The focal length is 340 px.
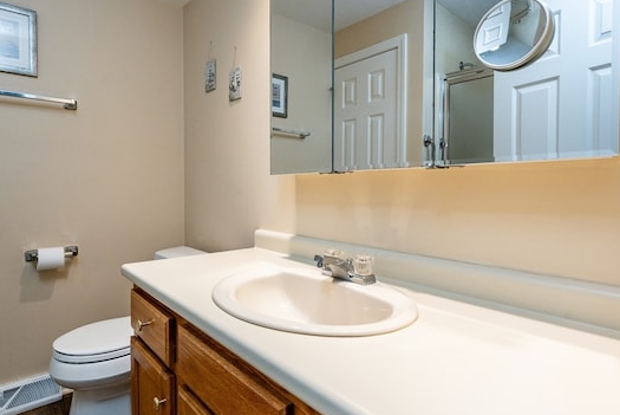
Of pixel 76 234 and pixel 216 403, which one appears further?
pixel 76 234

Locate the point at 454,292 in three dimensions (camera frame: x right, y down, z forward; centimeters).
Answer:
(34, 20, 83)

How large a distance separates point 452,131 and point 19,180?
6.02 feet

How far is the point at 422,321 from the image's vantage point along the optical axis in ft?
2.22

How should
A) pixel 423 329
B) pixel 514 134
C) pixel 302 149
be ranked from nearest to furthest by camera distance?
pixel 423 329 < pixel 514 134 < pixel 302 149

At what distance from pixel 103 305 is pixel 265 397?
5.41 ft

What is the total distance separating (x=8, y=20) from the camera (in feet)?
4.78

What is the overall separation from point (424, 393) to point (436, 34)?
828 millimetres

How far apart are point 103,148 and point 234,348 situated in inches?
64.1

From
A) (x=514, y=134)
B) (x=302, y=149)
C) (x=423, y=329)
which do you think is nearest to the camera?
(x=423, y=329)

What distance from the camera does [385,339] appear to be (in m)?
0.58

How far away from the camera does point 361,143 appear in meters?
1.07

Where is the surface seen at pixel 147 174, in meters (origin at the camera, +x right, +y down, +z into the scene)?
(-0.95, -0.19, 1.92)

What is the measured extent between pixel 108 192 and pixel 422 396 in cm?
186

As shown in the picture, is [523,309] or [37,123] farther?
[37,123]

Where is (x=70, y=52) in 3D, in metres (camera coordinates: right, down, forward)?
(-1.20, -0.77, 1.63)

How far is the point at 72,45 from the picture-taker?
164 cm

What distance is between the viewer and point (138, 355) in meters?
1.03

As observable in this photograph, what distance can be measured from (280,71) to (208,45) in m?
0.72

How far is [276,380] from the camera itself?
19.5 inches

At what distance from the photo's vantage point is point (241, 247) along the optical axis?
159 centimetres

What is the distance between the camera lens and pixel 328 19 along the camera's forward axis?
46.6 inches

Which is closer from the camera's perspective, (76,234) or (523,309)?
(523,309)
